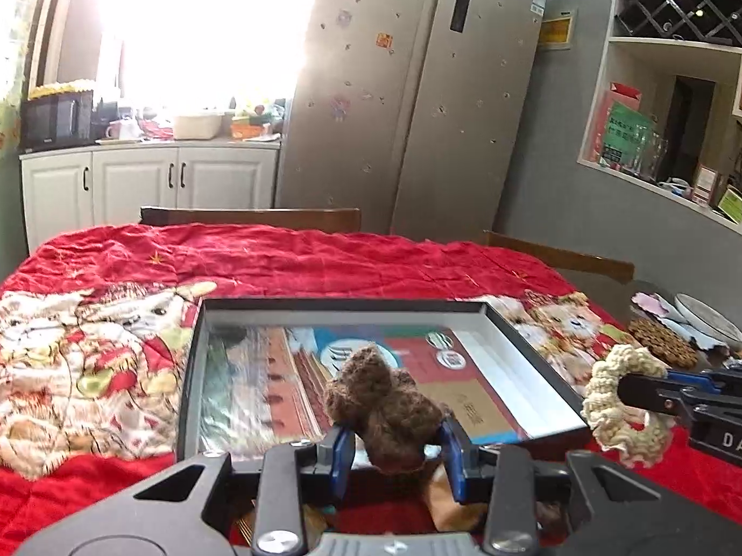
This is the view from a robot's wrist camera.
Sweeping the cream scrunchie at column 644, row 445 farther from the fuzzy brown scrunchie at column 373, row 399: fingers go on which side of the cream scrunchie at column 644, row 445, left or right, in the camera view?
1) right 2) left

2)

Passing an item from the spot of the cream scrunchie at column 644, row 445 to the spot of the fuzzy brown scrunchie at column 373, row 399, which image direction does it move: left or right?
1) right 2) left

2)

